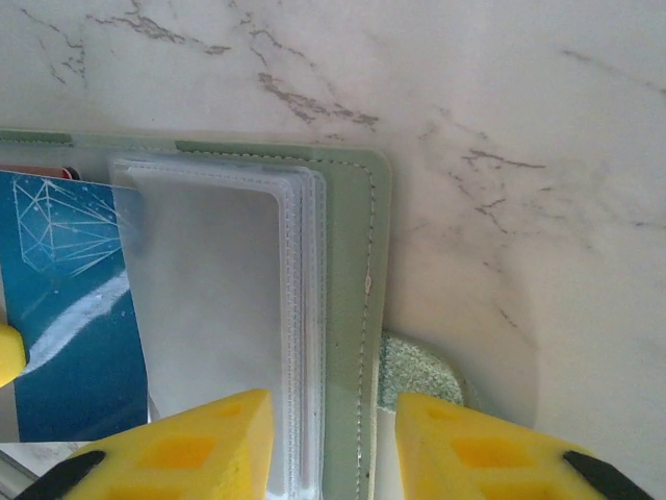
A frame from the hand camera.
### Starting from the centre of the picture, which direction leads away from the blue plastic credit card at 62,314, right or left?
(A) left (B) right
B

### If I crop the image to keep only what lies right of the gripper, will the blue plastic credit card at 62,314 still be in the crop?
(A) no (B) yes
A

